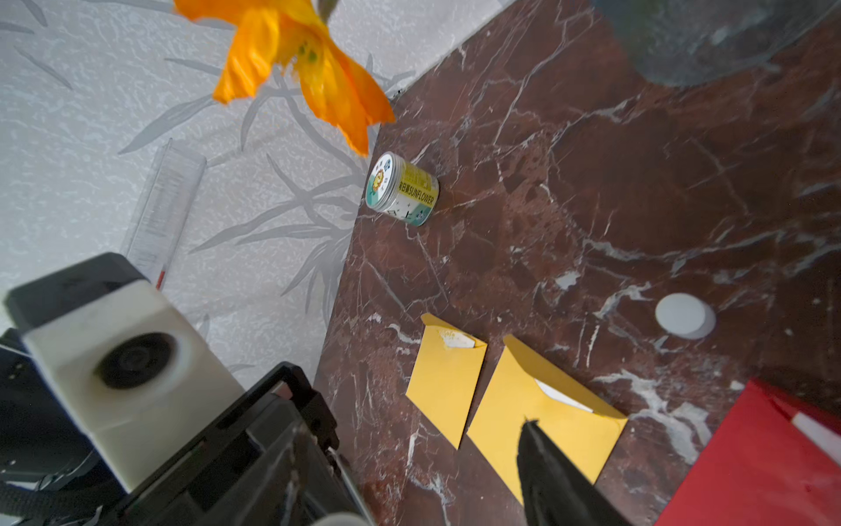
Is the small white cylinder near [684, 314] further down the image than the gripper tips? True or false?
False
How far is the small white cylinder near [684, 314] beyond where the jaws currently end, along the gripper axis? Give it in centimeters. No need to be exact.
9 centimeters
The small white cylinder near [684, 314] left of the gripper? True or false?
False
